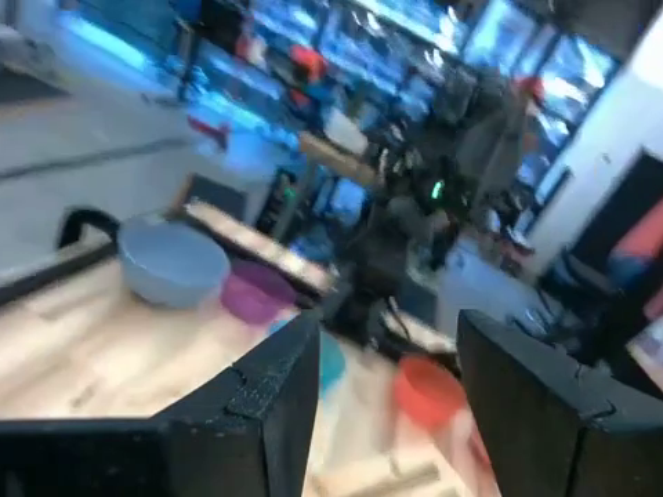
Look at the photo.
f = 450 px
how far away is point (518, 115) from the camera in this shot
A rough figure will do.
0.5 m
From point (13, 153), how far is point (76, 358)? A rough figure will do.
2.7 m
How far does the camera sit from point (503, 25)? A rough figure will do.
4.5 m
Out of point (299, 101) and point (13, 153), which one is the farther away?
point (299, 101)
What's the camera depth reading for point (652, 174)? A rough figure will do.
4.4 m
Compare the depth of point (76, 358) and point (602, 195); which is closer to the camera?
point (76, 358)
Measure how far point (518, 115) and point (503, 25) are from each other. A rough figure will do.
4.8 m
